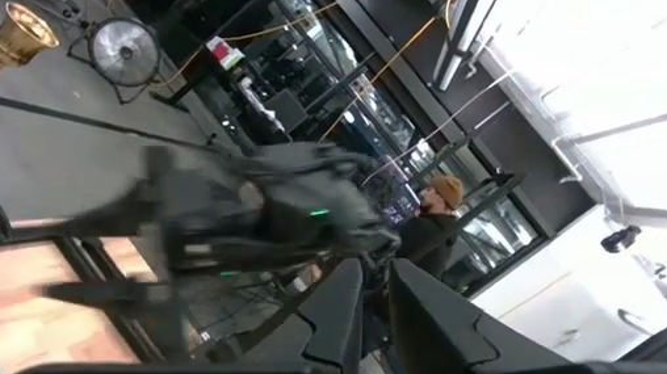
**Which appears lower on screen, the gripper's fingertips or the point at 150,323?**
the point at 150,323

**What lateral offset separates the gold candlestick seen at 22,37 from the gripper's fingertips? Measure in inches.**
7.6 inches to the left

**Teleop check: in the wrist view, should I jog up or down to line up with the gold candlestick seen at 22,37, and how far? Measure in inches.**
2.6 inches up

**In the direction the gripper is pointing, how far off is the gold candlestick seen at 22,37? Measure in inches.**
6.4 inches

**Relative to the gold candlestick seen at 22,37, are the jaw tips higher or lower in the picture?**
lower

